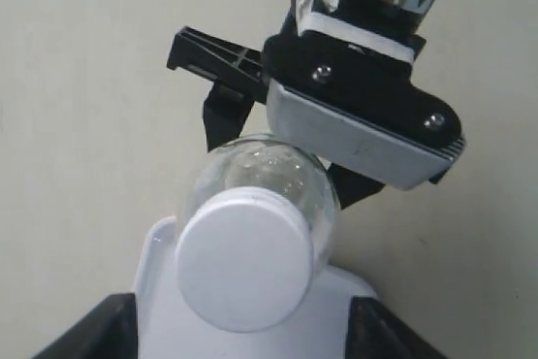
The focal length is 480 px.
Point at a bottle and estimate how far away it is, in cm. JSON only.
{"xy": [259, 212], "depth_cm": 12.9}
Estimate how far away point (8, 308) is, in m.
0.458
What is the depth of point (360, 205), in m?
0.341
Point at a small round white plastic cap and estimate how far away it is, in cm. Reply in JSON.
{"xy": [244, 248], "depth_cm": 13.1}
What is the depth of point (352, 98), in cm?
16.6
